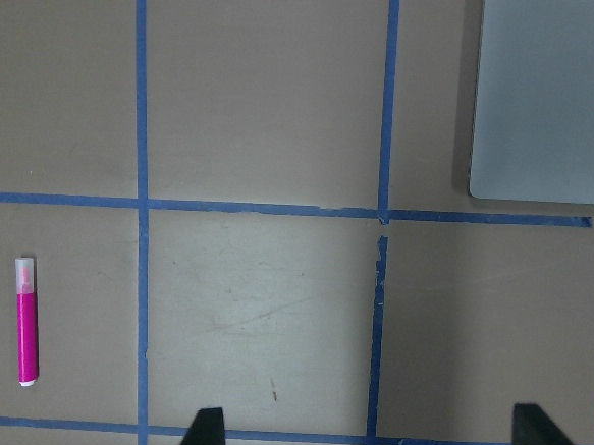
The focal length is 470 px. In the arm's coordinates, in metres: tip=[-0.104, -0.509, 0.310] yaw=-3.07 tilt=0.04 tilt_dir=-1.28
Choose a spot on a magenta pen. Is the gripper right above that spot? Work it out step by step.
Magenta pen: at (25, 294)
Spot straight below the gripper: (346, 279)
Error right in the image ≈ -0.324 m
Error up in the image ≈ -0.009 m
Image right, in the arm's axes = (cos(yaw), sin(yaw)) = (cos(-3.07), sin(-3.07)) = (-0.997, -0.072)
Image up, in the arm's axes = (-sin(yaw), cos(yaw)) = (0.072, -0.997)
Move = error right × image right + error up × image up = -0.324 × (-0.997, -0.072) + (-0.009) × (0.072, -0.997) = (0.322, 0.032) m
Target = tip + move = (-0.104, -0.509) + (0.322, 0.032) = (0.218, -0.477) m
Distance to move = √(0.322² + 0.032²) = 0.324 m
Lined up (within 0.02 m)? 0.324 ≥ 0.02, so no
